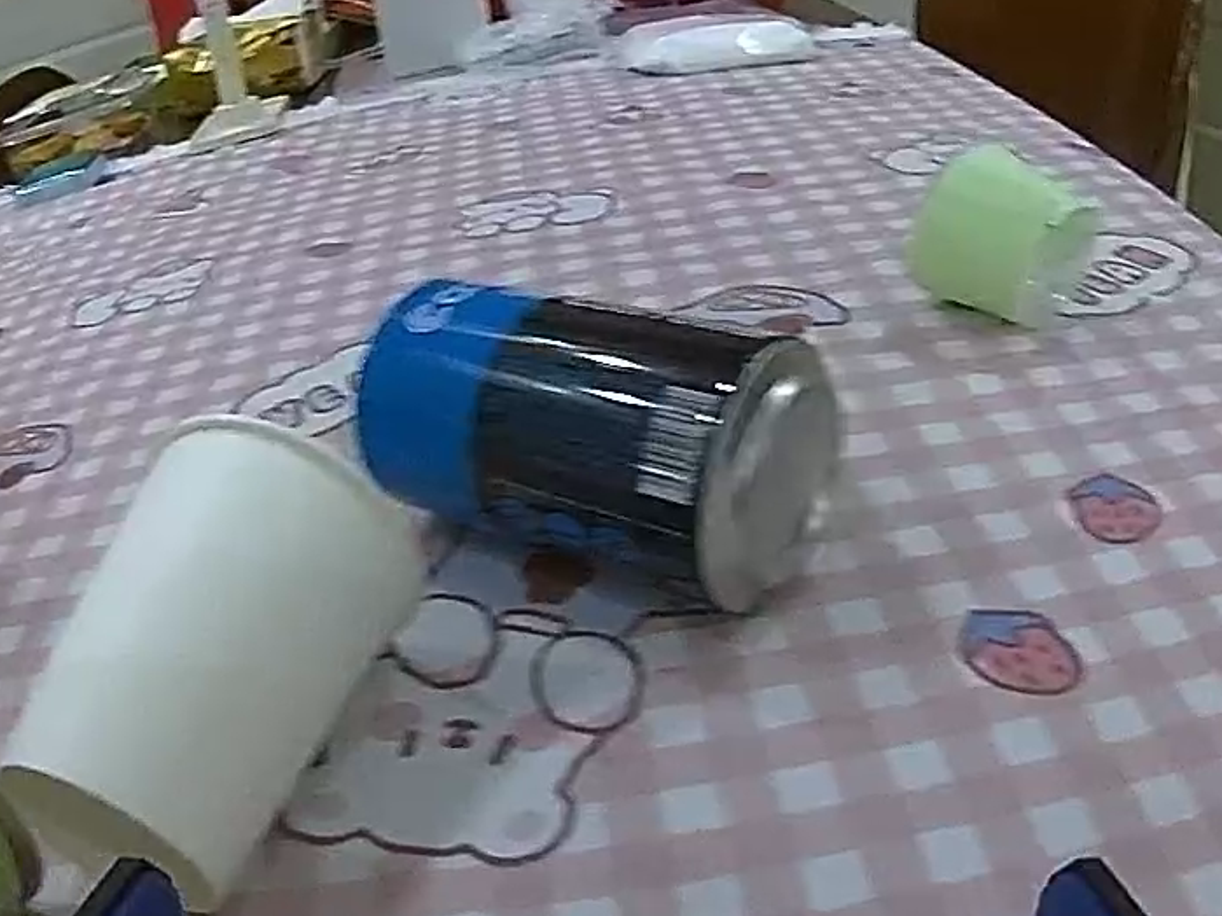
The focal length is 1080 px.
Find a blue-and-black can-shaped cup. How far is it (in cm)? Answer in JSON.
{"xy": [654, 444], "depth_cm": 22.8}
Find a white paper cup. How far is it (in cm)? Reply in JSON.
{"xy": [256, 577], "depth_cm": 20.5}
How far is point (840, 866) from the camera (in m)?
0.201
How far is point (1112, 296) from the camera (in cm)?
37.3
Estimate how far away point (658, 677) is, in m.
0.249
